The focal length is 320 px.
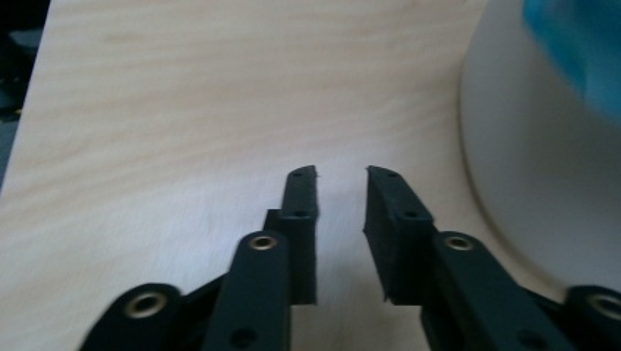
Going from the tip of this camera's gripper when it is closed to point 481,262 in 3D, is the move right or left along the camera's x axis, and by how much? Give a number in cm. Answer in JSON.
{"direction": "right", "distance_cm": 2.6}

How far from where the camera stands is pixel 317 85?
17.9 cm

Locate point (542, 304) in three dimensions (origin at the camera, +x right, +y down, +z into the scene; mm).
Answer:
(46, 26, 63)

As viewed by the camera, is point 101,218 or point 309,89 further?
point 309,89

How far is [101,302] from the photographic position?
0.112 m

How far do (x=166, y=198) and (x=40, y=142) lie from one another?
71mm

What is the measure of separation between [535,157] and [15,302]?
0.213 meters

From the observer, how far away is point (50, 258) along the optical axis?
0.391ft

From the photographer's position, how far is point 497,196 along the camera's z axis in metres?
0.145

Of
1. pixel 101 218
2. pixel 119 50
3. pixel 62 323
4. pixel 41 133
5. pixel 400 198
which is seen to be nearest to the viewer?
pixel 400 198

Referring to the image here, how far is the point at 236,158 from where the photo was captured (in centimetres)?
14.9

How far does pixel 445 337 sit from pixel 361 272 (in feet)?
0.190

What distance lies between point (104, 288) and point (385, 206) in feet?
0.343

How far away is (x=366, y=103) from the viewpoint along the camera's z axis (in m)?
0.174

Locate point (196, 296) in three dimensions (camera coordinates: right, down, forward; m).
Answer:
(-0.024, 0.025, 0.066)

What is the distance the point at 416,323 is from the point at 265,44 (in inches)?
6.78

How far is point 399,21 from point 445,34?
33 millimetres

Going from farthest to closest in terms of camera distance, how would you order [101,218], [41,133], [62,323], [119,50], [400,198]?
[119,50] > [41,133] > [101,218] > [62,323] > [400,198]

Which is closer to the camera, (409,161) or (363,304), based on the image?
(363,304)

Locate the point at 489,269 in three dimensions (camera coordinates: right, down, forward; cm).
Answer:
(3.6, 1.9, 6.4)

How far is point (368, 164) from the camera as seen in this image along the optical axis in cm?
15.1

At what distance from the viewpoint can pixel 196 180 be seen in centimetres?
14.1

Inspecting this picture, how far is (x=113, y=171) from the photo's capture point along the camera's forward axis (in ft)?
0.463

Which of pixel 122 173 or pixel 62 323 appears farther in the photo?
pixel 122 173

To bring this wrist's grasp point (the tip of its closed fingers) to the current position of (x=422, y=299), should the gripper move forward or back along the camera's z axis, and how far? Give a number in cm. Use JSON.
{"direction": "back", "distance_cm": 3.3}

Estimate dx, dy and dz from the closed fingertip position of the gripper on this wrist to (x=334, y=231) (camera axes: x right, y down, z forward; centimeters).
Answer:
(0.0, 1.6, 1.8)

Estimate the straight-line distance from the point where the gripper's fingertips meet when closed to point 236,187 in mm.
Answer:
50
